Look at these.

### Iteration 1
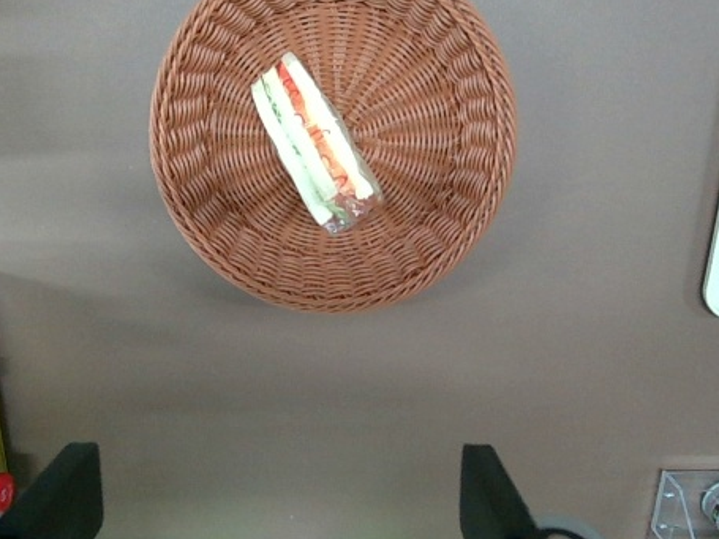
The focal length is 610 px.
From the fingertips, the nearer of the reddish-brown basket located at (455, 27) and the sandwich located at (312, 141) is the sandwich.

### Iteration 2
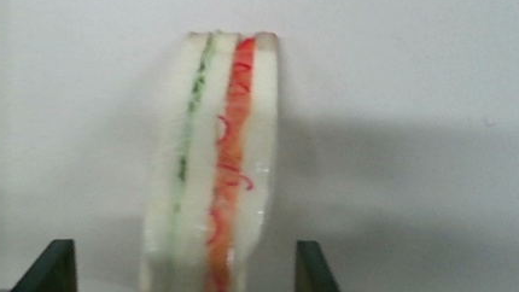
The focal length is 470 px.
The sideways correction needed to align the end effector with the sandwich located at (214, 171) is nine millimetres to the right.
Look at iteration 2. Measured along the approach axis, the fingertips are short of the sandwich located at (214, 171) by twenty-seven millimetres.

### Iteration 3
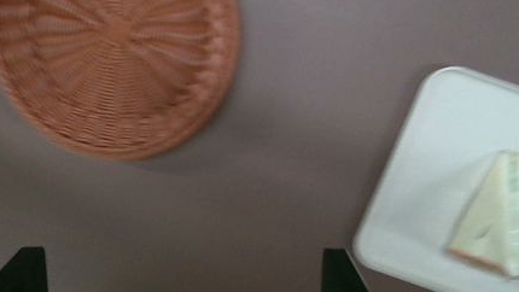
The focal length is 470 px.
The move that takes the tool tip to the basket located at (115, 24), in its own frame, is one hundred fourteen millimetres to the left, eighty-one millimetres up and four hundred fourteen millimetres forward.
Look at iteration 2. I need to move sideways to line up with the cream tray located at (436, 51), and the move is one hundred twenty-two millimetres to the right.
